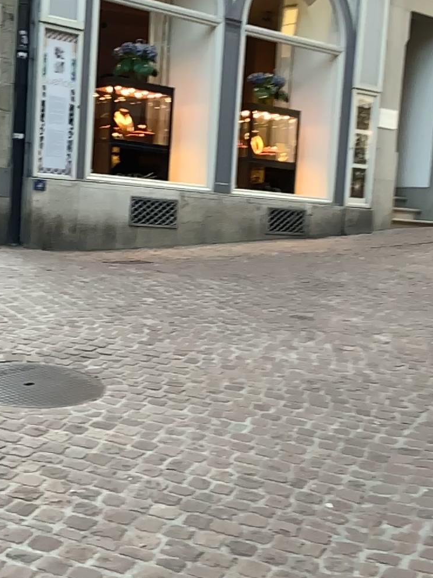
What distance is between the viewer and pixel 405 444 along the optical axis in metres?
4.06

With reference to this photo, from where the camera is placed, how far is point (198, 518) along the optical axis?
312cm

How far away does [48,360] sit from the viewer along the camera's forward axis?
474cm

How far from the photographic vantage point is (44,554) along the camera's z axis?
274 cm

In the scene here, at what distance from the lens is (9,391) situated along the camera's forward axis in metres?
4.18

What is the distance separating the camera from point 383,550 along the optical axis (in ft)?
9.92

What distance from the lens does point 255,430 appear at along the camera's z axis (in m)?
4.07
